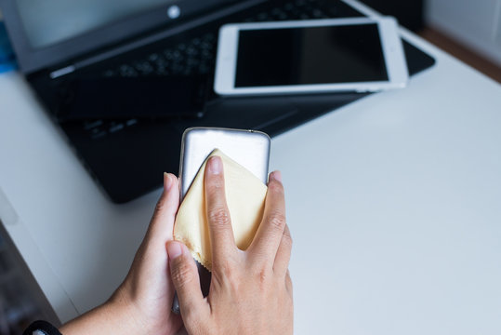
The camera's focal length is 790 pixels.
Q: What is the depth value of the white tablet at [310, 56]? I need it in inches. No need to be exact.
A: about 33in
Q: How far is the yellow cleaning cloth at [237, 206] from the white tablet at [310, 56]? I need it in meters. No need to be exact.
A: about 0.25m
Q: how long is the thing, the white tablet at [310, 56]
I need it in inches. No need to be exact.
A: about 8in
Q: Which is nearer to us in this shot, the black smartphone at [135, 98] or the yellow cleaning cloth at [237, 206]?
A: the yellow cleaning cloth
